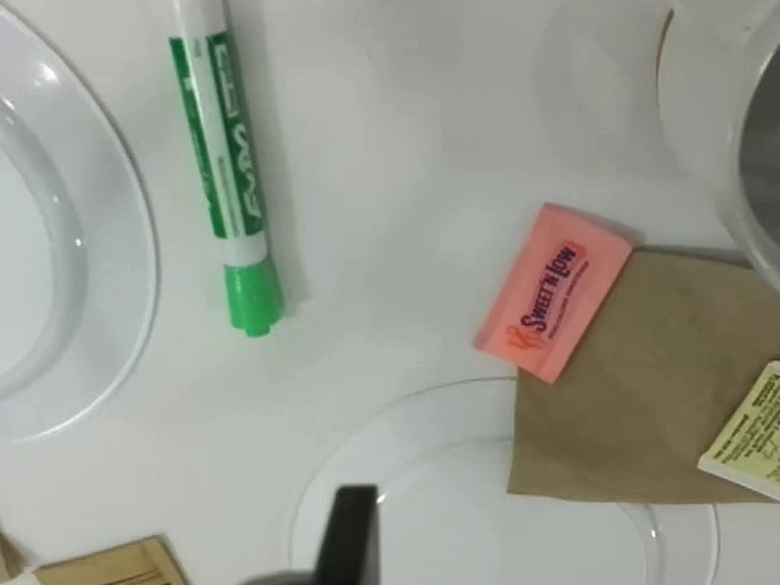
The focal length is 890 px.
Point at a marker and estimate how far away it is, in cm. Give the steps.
Pixel: (224, 135)
Opposite edges: (196, 161), (254, 150)
Apparent span = sqrt((254 - 196)**2 + (161 - 150)**2) = 59 px
Real span ~ 1.9 cm
Distance = focal length * real span / apparent span = 890 * 1.9 / 59 = 28.7 cm
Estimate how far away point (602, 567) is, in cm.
39.8
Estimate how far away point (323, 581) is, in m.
0.12
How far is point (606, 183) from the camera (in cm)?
30.8
